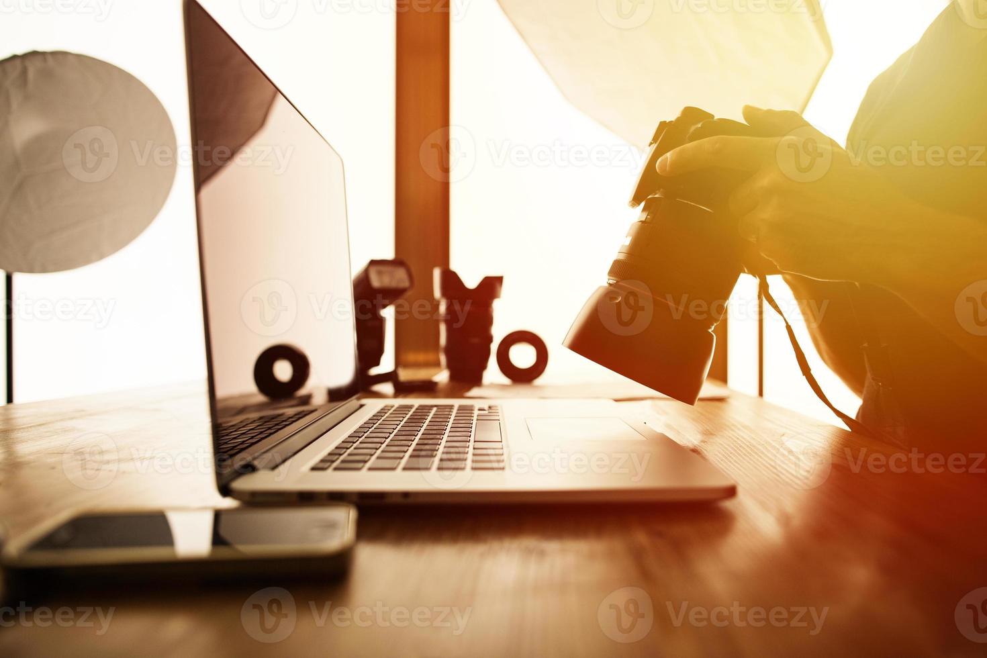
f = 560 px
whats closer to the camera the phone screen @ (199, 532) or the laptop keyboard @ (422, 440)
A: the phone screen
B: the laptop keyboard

A

